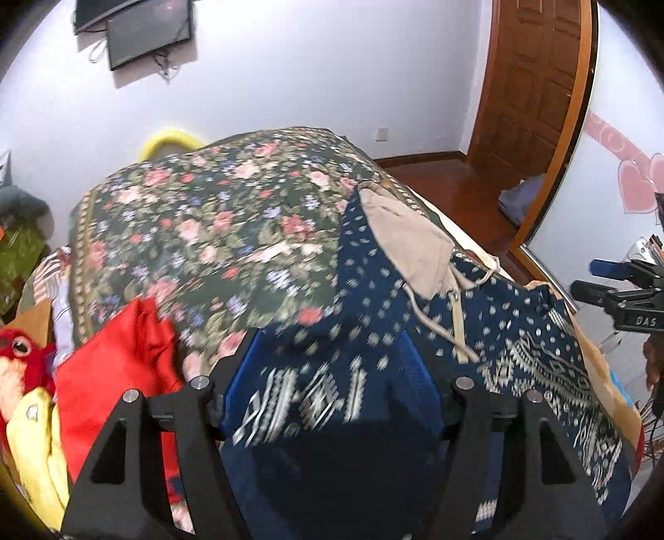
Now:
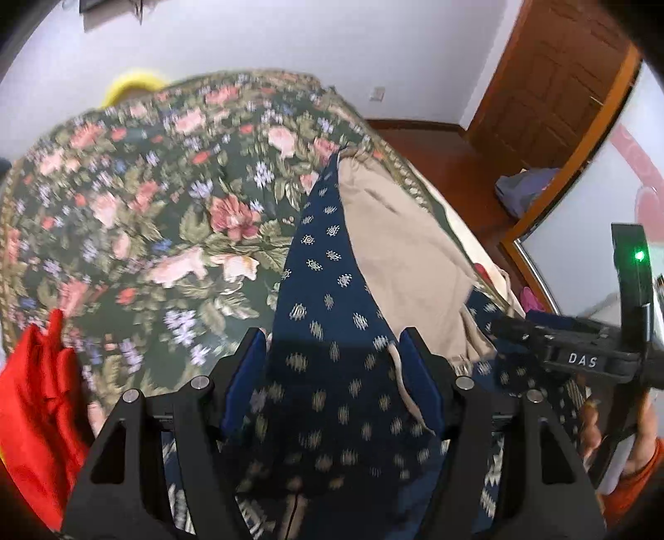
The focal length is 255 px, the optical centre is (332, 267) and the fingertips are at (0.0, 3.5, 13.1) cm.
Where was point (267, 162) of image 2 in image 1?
[313, 194]
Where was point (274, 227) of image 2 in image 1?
[324, 233]
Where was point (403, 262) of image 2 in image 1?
[407, 241]
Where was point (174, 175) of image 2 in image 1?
[247, 205]
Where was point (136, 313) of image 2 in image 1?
[242, 279]
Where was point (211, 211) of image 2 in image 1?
[282, 224]
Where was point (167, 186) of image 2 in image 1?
[242, 213]
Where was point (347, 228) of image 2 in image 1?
[371, 227]
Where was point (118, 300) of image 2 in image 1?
[223, 276]
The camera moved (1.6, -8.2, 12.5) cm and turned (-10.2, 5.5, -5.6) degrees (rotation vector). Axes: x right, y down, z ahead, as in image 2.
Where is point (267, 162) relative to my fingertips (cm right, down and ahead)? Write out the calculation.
Match in image 1: (313, 194)
Lens distortion: too large to triangulate
Depth by eye ≈ 25.8 cm
Right of the camera ≈ -7.2 cm
Down from the camera ≈ -11.6 cm
From the fingertips = (right, down, depth) - fingertips = (-7.2, -11.6, 25.8) - (0.0, 3.5, 13.1) = (-7.2, -15.1, 12.7) cm
Between the fingers? no
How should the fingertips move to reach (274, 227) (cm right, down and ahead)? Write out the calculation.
Match in image 1: (324, 233)
Lens distortion: small
Corrected for the turn = (324, 233) rotated by (10.2, -5.5, 5.6) degrees = (304, 183)
Disparity in y = 183 - 227 = -44 px
Pixels from centre = 183 - 267 = -84 px
Depth = (focal length · move down - pixels from centre · move ahead) / disparity = (255 · (-8.2) - (-84) · 12.5) / (-44) = (-2091 - (-1050)) / (-44) = -1041 / (-44) = 23.7 cm
Right of the camera ≈ -5.5 cm
Down from the camera ≈ -3.8 cm
From the fingertips = (right, down, depth) - fingertips = (-5.5, -3.8, 23.7) - (0.0, 3.5, 13.1) = (-5.5, -7.3, 10.6) cm
Between the fingers? no
